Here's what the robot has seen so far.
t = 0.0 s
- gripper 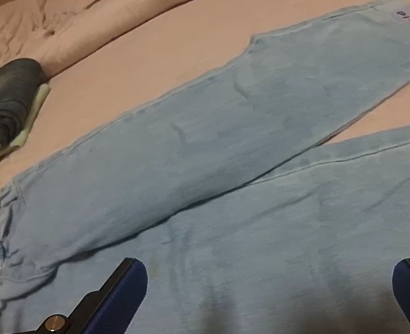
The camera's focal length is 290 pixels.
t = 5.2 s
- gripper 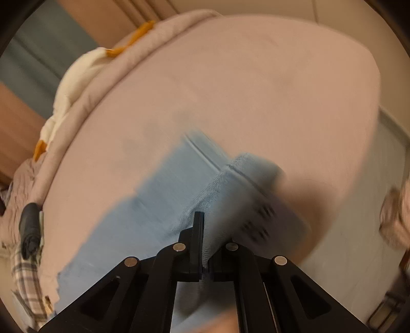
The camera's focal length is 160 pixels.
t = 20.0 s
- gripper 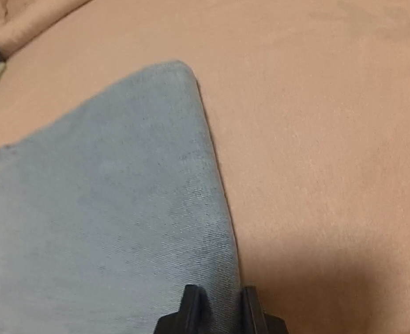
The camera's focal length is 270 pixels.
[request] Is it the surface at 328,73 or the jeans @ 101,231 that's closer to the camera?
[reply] the jeans @ 101,231
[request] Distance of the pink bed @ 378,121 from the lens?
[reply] 138mm
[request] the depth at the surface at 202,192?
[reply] 133mm
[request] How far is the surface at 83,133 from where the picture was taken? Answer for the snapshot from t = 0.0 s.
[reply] 402mm
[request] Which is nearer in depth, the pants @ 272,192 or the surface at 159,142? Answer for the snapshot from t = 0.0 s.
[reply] the pants @ 272,192
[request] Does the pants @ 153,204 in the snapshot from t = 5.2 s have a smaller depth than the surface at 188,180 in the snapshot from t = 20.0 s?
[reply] no
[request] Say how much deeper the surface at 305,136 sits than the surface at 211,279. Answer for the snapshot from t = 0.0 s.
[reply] 31mm
